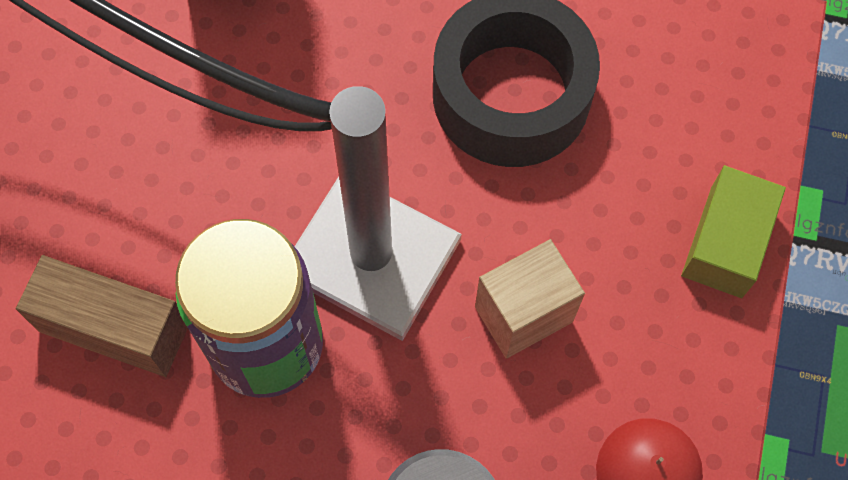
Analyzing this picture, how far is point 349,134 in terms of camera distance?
23.97 inches

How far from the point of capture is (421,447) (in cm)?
77.5

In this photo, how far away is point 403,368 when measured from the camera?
79.3 centimetres

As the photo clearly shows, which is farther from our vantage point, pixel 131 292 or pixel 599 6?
pixel 599 6

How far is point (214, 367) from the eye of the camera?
2.448 feet

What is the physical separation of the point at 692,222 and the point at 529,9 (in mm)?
181

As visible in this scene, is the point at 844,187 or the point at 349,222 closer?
the point at 349,222

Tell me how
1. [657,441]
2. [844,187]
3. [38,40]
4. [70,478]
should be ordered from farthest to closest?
1. [844,187]
2. [38,40]
3. [70,478]
4. [657,441]

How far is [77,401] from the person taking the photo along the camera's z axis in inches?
30.87

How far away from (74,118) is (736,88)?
0.46 m

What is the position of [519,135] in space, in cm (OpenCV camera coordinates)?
(6.2, -6.8, 79.9)

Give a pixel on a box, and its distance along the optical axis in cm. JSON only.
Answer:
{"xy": [733, 232], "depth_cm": 78.7}

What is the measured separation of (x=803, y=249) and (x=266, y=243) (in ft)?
4.14

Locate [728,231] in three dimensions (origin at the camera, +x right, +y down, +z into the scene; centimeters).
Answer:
(19.5, -0.5, 78.7)

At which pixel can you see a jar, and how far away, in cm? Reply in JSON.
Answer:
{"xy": [250, 307], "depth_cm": 66.5}

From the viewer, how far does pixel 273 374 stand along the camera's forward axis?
2.403ft

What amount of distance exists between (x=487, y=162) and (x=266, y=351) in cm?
23.5

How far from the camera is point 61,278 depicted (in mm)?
758

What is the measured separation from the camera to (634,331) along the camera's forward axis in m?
0.80
